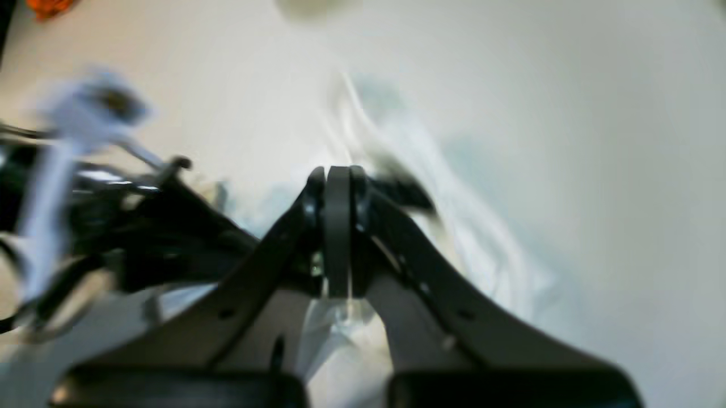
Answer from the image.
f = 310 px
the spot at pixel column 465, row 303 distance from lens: 2.4 in
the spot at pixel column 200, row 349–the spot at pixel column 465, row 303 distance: 1.9 in
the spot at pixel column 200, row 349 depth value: 1.9 in
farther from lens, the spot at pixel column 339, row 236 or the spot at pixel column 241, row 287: the spot at pixel column 339, row 236
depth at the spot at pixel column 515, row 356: 1.9 in
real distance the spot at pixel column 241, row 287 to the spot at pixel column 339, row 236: 1.4 in
